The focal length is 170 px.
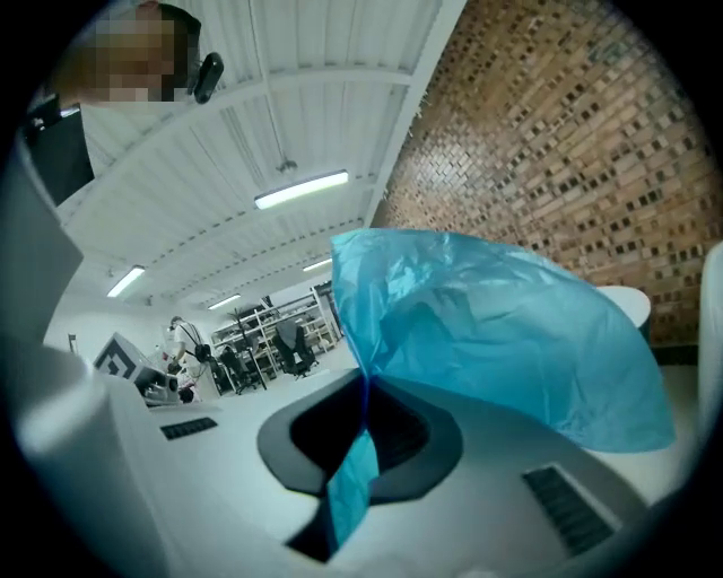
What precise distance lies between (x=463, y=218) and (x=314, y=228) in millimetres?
2956

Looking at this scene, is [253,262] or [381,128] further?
[253,262]

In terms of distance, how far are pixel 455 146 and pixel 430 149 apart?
0.984 feet

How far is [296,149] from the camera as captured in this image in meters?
1.578

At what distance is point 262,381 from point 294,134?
3605 millimetres

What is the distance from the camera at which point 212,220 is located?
1928 mm

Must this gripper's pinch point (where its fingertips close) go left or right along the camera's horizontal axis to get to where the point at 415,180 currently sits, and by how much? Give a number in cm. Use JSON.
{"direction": "right", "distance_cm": 57.5}

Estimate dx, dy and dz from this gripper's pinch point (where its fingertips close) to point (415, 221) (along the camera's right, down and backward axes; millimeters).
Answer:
(643, -851, -1894)

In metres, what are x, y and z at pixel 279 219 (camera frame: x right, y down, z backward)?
(-1.453, -1.158, -2.692)

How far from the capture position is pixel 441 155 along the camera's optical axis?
122.0 centimetres

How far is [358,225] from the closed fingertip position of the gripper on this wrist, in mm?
4183

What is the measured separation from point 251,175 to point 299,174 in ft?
2.046

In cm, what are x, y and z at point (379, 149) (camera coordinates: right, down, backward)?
(21.3, -189.9, -200.7)

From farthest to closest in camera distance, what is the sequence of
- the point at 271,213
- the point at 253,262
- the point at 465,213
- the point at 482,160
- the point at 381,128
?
1. the point at 253,262
2. the point at 271,213
3. the point at 381,128
4. the point at 465,213
5. the point at 482,160

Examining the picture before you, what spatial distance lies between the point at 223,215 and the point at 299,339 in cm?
215.1

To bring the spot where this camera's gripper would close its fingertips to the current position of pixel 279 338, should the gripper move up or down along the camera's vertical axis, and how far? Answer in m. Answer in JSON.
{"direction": "down", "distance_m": 0.717}

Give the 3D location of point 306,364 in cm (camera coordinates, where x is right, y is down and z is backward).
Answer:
(-85.1, 116.6, -237.4)

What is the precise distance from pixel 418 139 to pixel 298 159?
4.537ft

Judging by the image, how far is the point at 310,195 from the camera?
2.453 meters

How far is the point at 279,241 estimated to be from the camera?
3.349 meters

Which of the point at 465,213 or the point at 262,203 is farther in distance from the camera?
the point at 262,203

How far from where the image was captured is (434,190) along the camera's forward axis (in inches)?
58.79

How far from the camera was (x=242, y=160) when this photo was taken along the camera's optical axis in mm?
1386

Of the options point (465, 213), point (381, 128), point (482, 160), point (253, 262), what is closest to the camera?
point (482, 160)

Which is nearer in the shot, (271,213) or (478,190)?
(478,190)

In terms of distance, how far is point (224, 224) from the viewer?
210.6 centimetres

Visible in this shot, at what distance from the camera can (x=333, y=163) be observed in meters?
2.004
